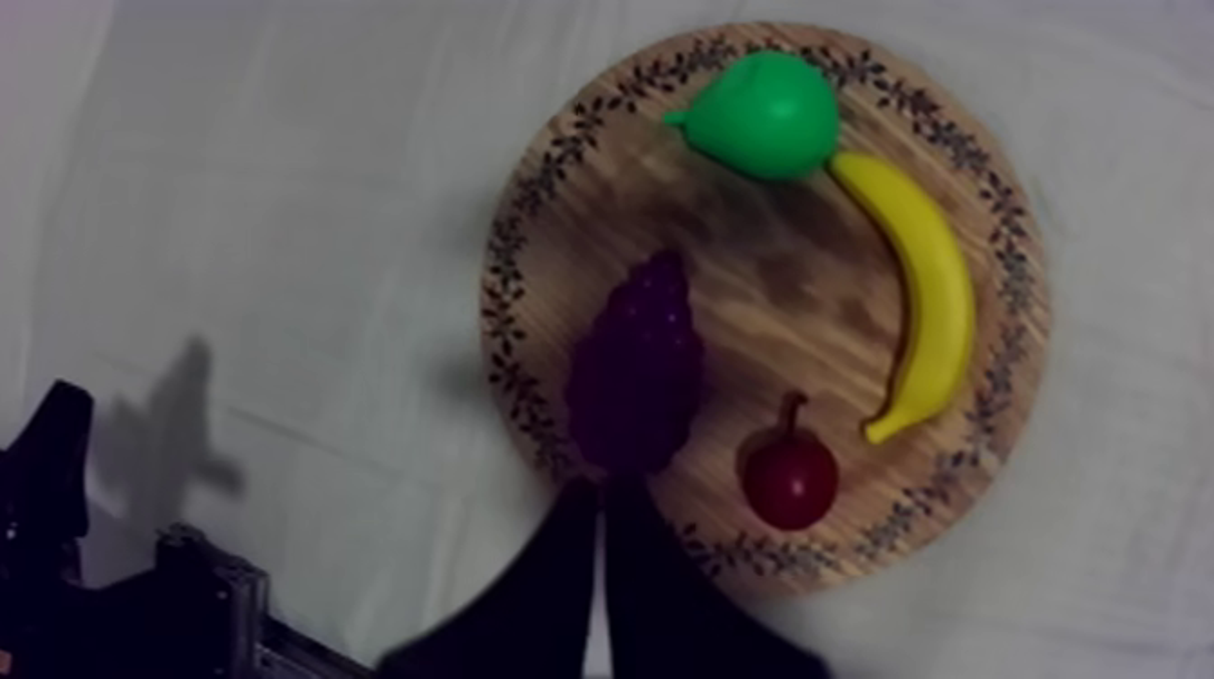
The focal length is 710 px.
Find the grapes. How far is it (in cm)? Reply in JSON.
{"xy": [635, 371], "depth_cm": 32.2}
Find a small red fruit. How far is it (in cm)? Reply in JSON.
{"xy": [790, 477], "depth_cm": 31.2}
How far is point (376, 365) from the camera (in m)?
0.392
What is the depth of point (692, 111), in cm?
32.5
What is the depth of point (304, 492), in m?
0.403
